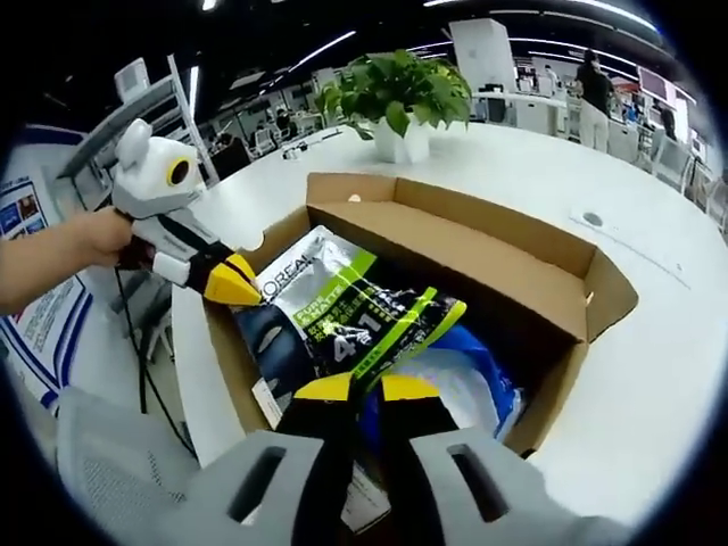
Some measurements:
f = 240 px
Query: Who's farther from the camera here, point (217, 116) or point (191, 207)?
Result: point (217, 116)
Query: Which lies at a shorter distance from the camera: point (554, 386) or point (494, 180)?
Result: point (554, 386)
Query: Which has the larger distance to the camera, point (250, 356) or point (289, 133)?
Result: point (289, 133)
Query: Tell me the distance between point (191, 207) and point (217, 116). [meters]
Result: 5.556m
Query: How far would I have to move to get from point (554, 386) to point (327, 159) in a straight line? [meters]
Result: 0.837m
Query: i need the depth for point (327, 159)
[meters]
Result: 0.759m
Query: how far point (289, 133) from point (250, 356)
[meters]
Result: 5.872m
